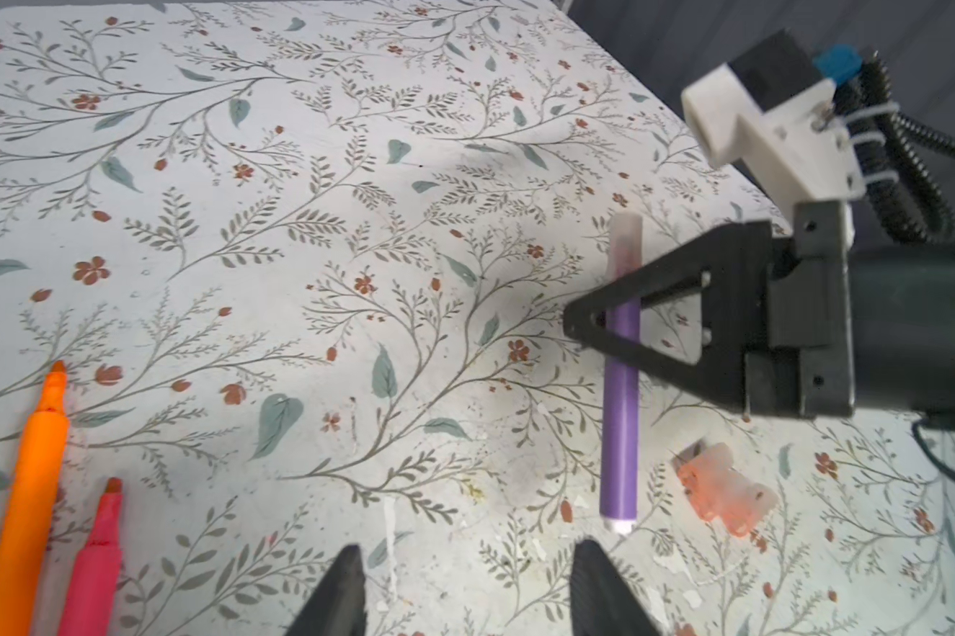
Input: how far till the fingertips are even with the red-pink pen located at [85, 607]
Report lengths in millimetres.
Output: 49 mm ahead.
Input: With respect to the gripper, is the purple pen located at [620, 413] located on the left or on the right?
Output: The answer is right.
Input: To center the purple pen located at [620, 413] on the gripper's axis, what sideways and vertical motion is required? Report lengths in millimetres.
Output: Move the gripper 68 mm right and 51 mm down.
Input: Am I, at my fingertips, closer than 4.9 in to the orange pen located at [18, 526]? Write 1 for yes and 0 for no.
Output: 0
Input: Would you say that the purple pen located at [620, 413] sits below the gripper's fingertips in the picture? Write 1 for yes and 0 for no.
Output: 0.
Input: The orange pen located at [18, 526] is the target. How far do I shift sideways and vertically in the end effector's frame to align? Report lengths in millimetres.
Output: Go 165 mm left and 66 mm down.
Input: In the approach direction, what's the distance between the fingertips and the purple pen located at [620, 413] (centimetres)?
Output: Roughly 10.5 cm ahead of the tips.
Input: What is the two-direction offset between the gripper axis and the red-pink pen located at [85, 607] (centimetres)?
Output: It's 13.6 cm left and 8.5 cm down.
